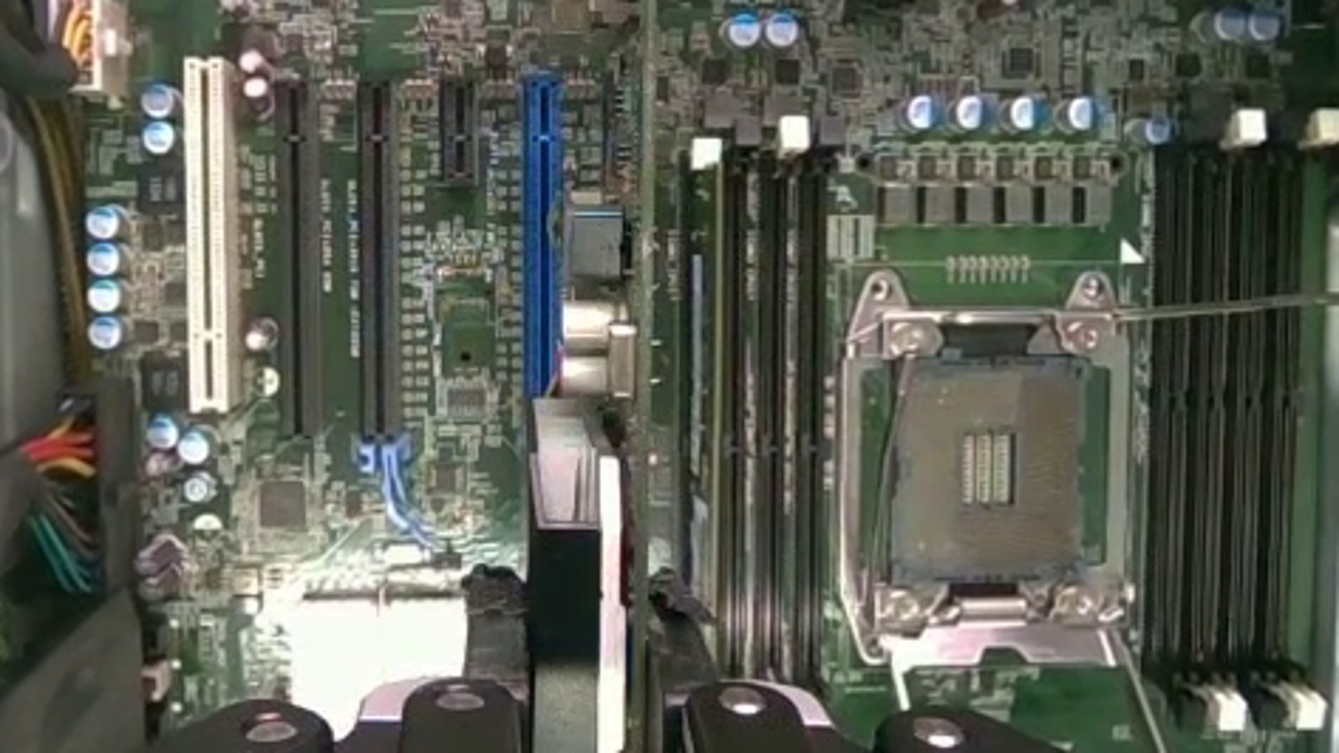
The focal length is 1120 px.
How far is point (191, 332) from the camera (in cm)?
27.1
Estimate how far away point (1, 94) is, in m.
0.246
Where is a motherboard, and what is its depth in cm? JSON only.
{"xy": [884, 168], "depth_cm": 28.4}
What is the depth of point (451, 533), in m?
0.285
